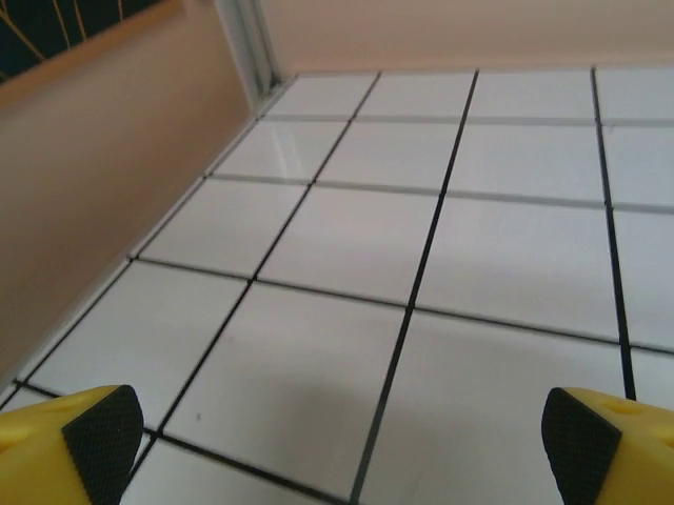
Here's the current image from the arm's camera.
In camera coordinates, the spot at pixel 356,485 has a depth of 16.7 cm.
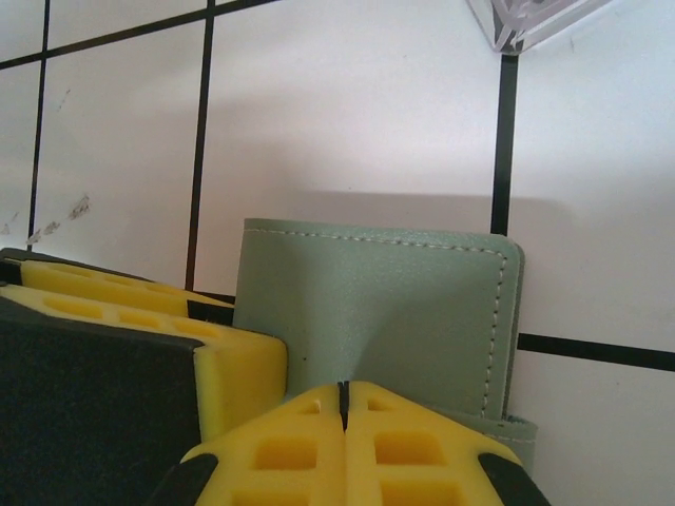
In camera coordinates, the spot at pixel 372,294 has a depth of 9.7 cm.
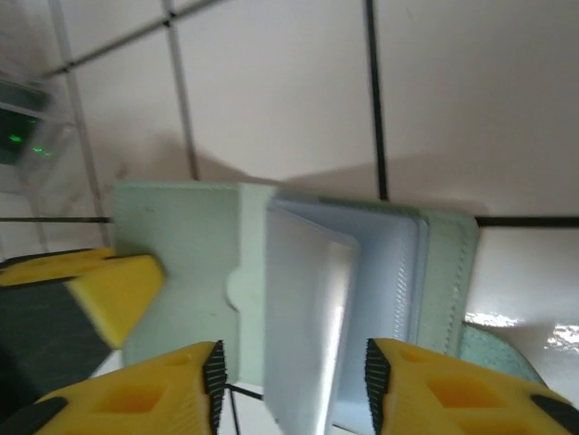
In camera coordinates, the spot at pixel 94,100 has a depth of 22.6 cm.
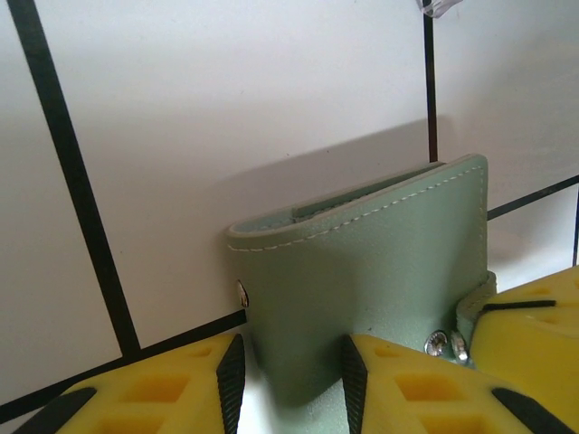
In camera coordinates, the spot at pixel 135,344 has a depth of 8.0 cm.
